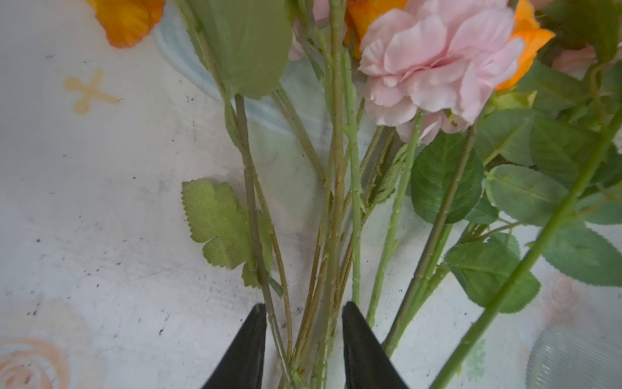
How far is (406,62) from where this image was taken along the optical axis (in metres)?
0.103

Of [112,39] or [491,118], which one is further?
[491,118]

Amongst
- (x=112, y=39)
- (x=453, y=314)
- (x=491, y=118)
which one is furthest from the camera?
(x=453, y=314)

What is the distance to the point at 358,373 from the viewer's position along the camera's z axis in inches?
2.98

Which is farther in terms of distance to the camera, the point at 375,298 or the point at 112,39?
the point at 375,298

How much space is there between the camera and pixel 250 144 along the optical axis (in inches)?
5.41

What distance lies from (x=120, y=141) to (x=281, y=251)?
0.342 feet

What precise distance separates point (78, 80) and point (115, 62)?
1.9cm

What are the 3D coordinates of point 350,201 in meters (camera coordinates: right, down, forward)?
(0.026, 0.004, 0.151)

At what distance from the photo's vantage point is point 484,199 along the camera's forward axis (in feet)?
0.461

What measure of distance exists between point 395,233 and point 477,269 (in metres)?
0.048

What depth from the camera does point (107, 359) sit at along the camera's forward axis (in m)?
0.117

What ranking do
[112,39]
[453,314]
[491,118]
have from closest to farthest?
[112,39], [491,118], [453,314]

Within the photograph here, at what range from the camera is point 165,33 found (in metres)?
0.124

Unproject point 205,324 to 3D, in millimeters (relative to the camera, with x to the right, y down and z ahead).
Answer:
(-59, 68, 130)

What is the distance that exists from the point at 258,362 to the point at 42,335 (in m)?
0.122

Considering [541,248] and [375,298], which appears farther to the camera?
[375,298]

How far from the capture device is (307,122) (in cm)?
14.8

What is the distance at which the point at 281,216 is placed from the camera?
5.62 inches

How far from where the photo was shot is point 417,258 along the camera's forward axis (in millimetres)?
172

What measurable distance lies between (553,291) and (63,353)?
35.2cm

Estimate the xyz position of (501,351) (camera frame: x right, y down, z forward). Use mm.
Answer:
(155, 119, 195)

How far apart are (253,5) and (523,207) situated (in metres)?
0.166
